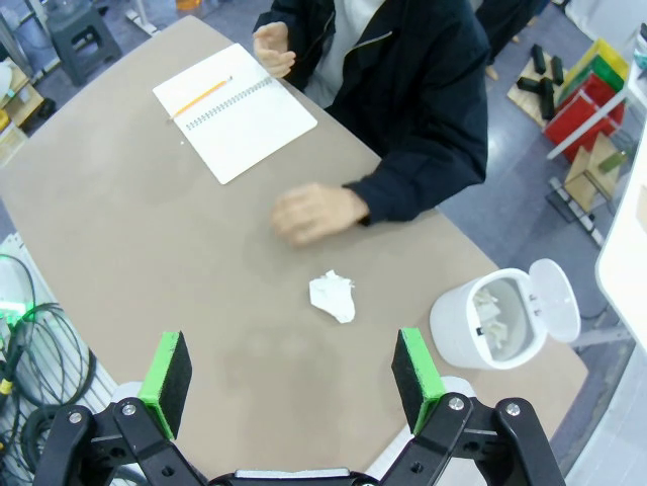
1. The table @ [122, 233] — depth? In millimetres, please. No need to be exact.
566 mm
2. Which is the closer of the two, the surface at [87, 82] or the paper @ [333, 296]?
the paper @ [333, 296]
3. Let me know the depth of the surface at [259, 217]. In millimetres, please. No need to be exact.
599 mm
4. Distance from camera to the surface at [479, 451]: does it exceed 40 mm?
yes
